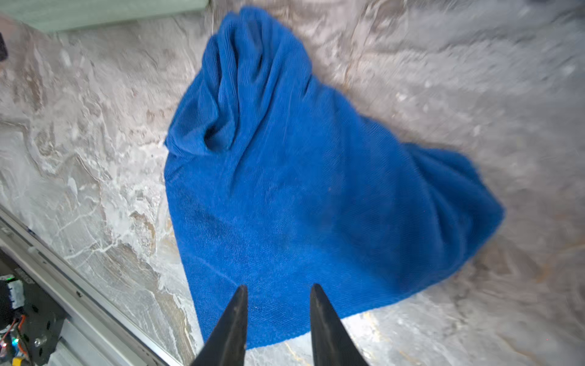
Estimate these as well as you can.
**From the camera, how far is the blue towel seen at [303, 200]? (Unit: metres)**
0.151 m

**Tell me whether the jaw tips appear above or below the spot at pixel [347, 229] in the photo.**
Below

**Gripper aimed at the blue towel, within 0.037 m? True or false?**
True

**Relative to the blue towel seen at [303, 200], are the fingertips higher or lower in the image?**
Lower

